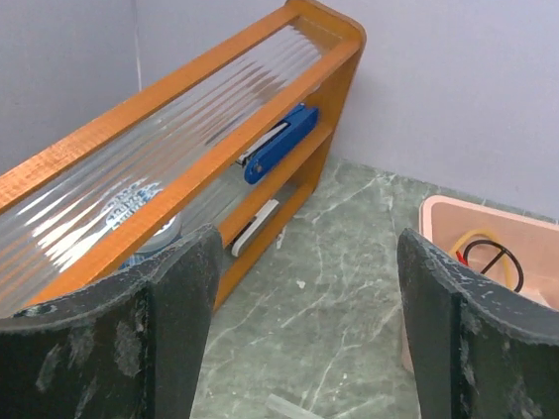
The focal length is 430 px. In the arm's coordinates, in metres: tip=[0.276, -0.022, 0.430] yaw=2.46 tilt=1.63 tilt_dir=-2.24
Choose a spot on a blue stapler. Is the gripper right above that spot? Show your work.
Blue stapler: pixel (277, 142)
Spot straight below the gripper: below the image
Offset right in the image: about -0.004 m
Offset up in the image: about 0.295 m
Image right, in the arm's axes = (cos(yaw), sin(yaw)) = (cos(2.46), sin(2.46)) = (-0.777, 0.630)
Image up, in the arm's axes = (-sin(yaw), cos(yaw)) = (-0.630, -0.777)
Move = offset right * image right + offset up * image up = -0.004 * (-0.777, 0.630) + 0.295 * (-0.630, -0.777) = (-0.183, -0.232) m
New position = tip + move = (0.276, -0.022) + (-0.183, -0.232) = (0.093, -0.254) m
Distance to move = sqrt((-0.183)^2 + (-0.232)^2) = 0.295 m
Lined up (within 0.02 m)? 0.295 >= 0.02, so no
